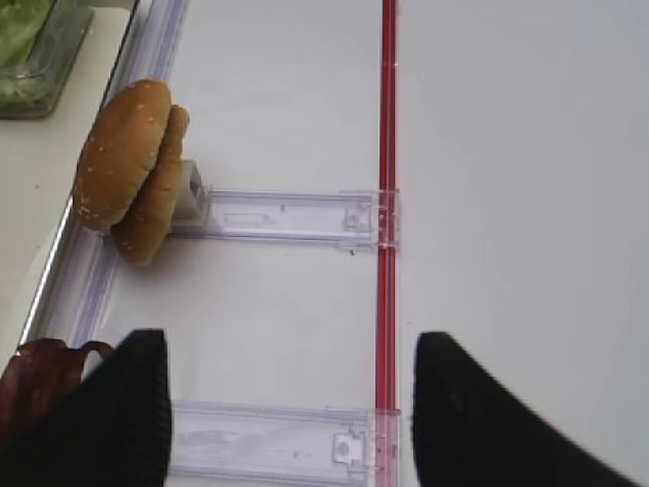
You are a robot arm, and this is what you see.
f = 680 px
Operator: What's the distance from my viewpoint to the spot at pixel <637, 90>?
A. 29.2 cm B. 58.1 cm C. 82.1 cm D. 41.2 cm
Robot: D
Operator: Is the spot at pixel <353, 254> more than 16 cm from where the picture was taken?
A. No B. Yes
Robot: B
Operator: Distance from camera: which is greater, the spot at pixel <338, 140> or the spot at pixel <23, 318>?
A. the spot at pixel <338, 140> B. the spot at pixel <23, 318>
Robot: A
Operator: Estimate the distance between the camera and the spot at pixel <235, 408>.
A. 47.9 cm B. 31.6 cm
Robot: B
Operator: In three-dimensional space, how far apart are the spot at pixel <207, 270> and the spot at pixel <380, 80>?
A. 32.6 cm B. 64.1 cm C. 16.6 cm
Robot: C
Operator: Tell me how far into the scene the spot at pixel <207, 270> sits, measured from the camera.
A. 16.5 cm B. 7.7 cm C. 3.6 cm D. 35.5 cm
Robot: D
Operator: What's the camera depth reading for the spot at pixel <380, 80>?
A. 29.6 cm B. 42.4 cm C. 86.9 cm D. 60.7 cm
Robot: B
